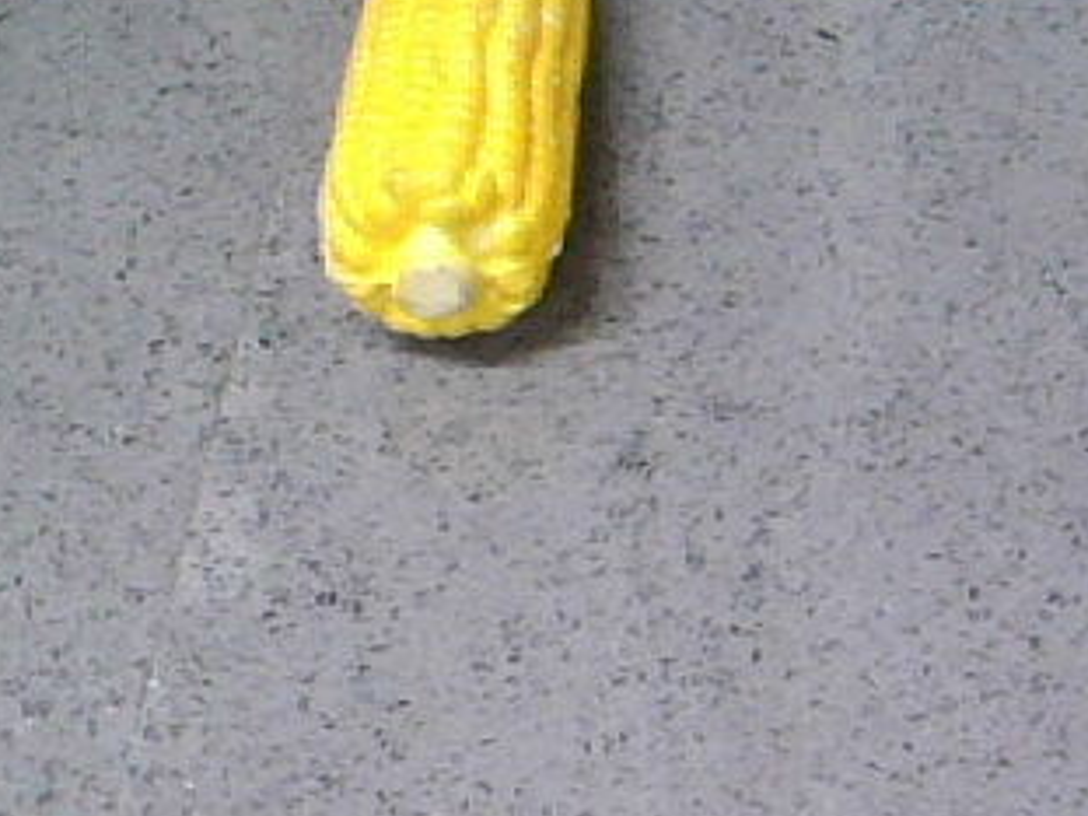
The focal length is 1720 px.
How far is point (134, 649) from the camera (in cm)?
31.8
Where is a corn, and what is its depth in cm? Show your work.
Location: (449, 183)
Edge pixels: (360, 27), (581, 59)
Size in pixels = √((581 - 360)² + (59 - 27)²) = 223 px
Real size ≈ 4.5 cm
Depth = focal length · real size / size in pixels = 1720 · 4.5 / 223 = 34.7 cm
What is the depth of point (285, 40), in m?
0.415
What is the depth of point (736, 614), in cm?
32.1
